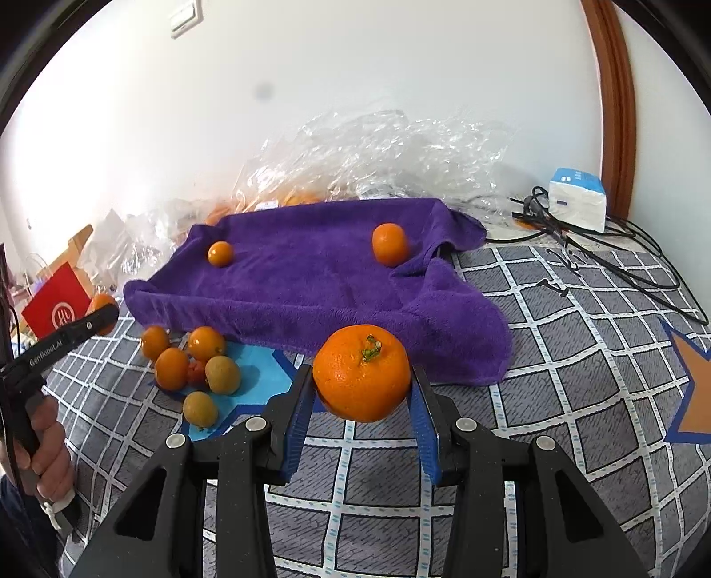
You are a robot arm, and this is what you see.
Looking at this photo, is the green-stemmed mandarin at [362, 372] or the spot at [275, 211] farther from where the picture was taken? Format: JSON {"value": "spot at [275, 211]"}
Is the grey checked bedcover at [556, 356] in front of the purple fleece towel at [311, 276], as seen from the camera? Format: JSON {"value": true}
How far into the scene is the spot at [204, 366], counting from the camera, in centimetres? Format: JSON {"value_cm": 17.7}
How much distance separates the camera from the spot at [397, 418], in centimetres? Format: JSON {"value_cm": 14.5}
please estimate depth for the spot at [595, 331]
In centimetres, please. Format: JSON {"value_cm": 13.6}
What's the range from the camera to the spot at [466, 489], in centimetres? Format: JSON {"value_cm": 5.1}
